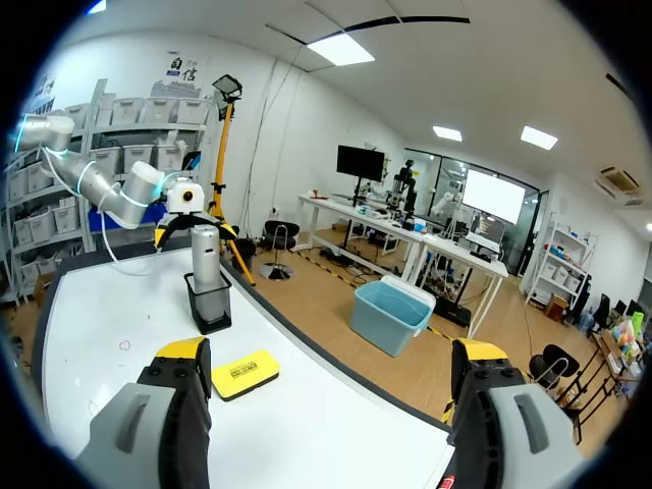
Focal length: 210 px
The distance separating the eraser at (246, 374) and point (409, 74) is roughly 10.7 ft.
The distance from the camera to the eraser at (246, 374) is 0.9 ft.
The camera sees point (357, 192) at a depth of 9.7 ft.
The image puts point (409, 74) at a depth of 6.6 ft.
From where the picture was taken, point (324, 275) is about 7.8 ft away.
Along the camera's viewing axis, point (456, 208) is 7.9 ft out.
